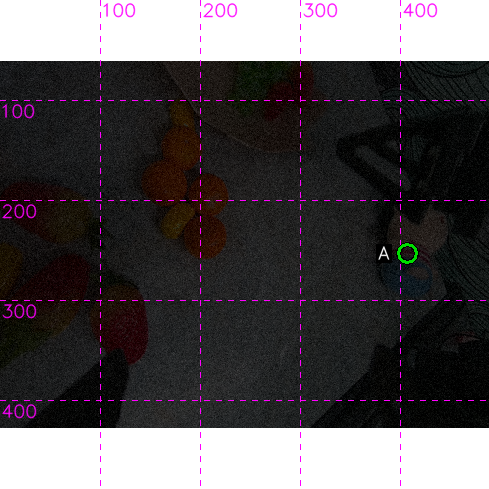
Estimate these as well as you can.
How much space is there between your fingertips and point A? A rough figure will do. Approximately 16 in.
